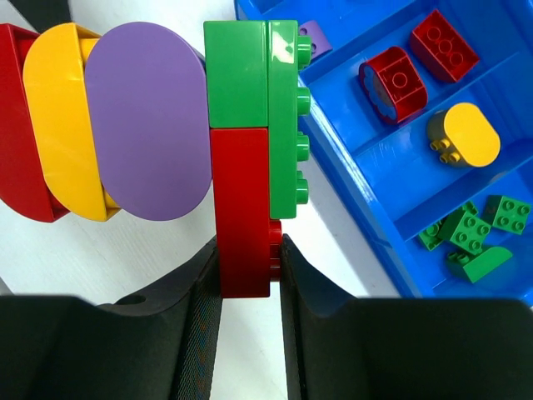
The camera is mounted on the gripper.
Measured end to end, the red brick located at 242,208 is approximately 6 cm.
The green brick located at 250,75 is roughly 2 cm across.
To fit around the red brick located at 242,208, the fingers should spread 2 cm.
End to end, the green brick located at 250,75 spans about 3 cm.
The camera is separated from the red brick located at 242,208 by 11 cm.
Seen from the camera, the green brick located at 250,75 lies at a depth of 10 cm.
